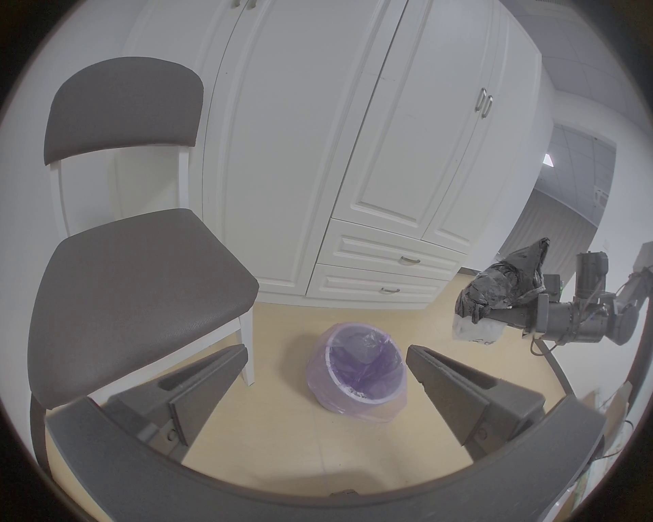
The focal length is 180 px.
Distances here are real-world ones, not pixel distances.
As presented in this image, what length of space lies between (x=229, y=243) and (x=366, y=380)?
60.2 cm

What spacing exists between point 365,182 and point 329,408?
0.70 meters

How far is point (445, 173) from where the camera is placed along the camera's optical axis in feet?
1.69

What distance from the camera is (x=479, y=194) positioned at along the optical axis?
583mm

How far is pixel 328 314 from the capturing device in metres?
0.81

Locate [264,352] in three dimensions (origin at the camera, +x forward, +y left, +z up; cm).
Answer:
(56.8, 22.3, -32.7)

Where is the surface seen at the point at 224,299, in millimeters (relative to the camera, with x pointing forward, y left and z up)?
(211, 135, -50)

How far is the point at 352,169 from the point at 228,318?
18.89 inches

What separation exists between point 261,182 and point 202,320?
403 mm

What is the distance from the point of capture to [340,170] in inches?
18.47

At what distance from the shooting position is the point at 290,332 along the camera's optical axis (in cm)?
67.1

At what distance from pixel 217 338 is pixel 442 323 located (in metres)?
1.20

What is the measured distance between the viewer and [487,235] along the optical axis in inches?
59.33

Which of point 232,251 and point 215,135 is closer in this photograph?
point 215,135

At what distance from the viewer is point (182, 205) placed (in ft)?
1.24

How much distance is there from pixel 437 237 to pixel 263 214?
2.281 ft

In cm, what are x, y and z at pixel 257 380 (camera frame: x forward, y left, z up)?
(48.3, 22.2, -38.7)

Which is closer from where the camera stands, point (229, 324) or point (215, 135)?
point (229, 324)

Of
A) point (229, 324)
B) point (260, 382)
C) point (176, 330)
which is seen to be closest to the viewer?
point (176, 330)

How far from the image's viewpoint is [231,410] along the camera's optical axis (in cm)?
37.9

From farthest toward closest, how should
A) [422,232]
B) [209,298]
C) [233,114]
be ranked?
[422,232] > [233,114] > [209,298]

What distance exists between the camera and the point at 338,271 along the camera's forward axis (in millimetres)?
695

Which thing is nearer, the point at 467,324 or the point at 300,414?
the point at 467,324
